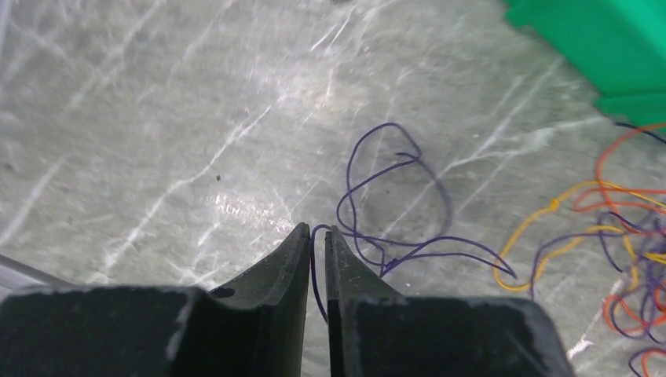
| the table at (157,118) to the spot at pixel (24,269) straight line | 0.177 metres |
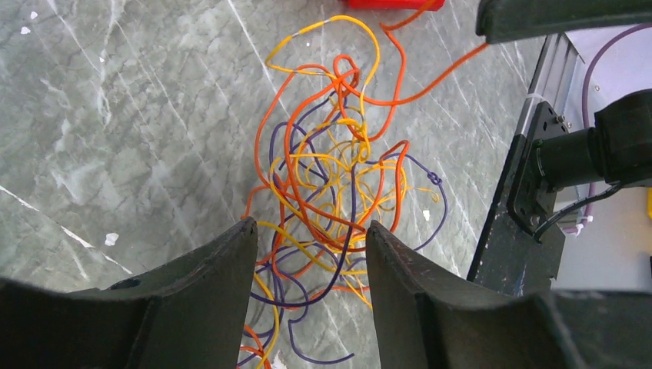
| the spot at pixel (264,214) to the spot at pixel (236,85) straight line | 0.093 metres |
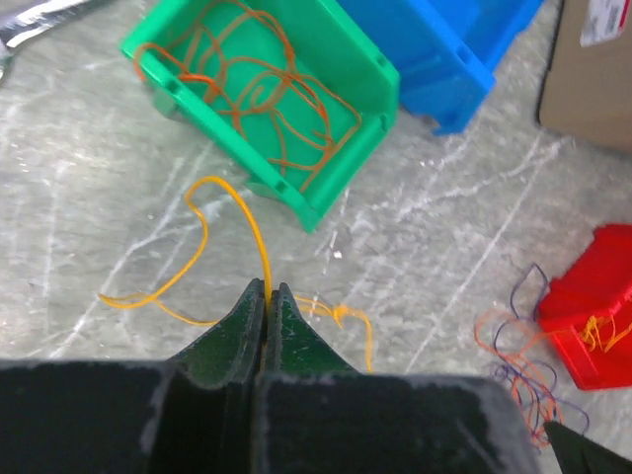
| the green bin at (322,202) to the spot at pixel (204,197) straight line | 0.093 metres |
